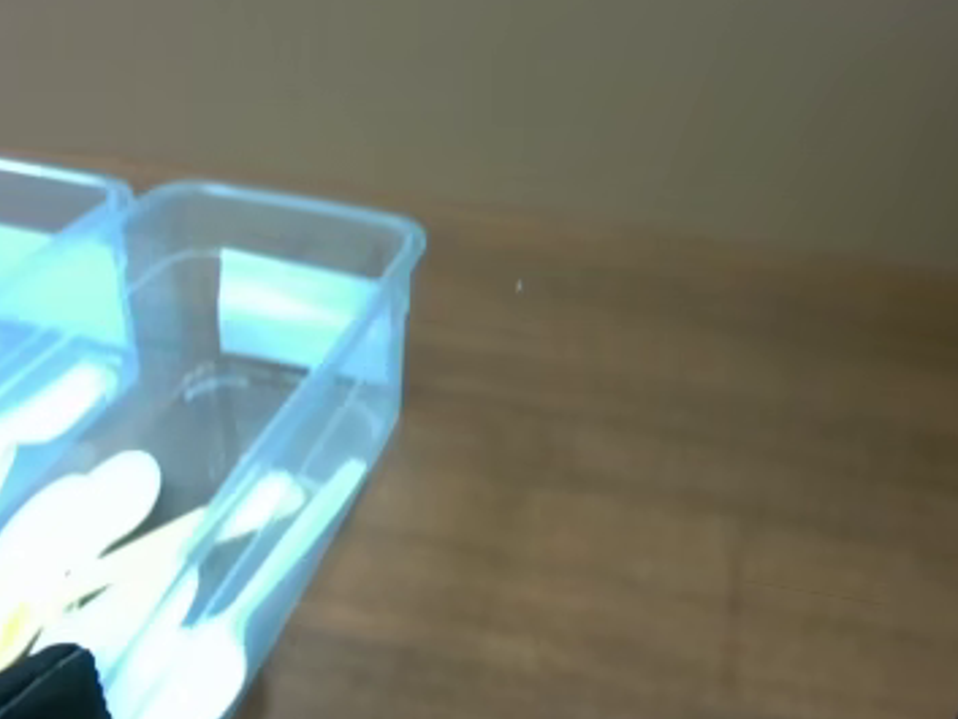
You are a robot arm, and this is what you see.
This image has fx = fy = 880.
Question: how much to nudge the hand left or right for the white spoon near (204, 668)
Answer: left: 11.1 centimetres

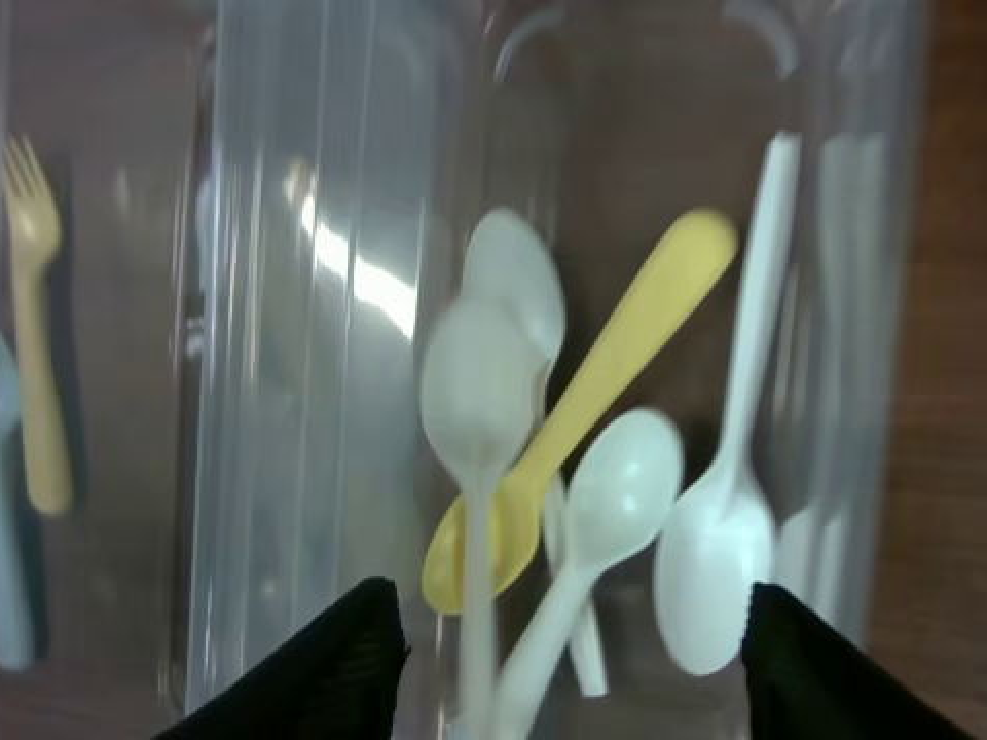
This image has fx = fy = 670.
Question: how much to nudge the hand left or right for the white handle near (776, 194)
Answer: right: 6.3 centimetres

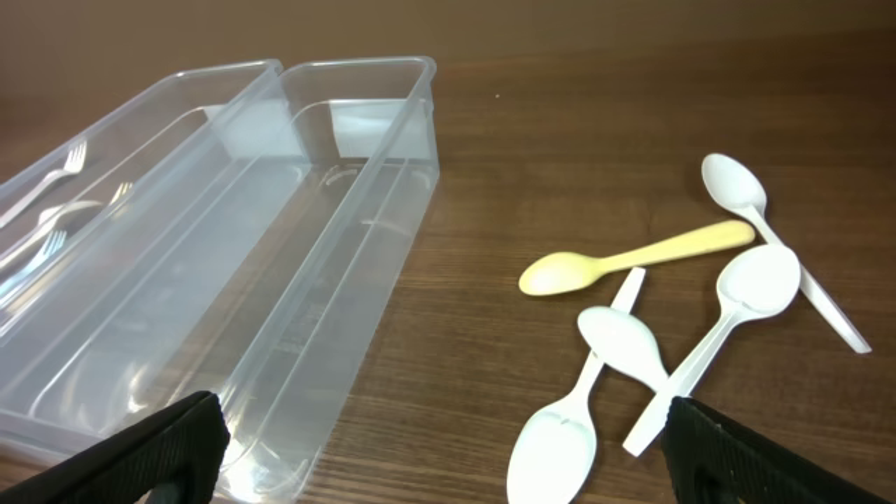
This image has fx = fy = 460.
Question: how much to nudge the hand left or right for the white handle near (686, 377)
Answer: right: 12.4 centimetres

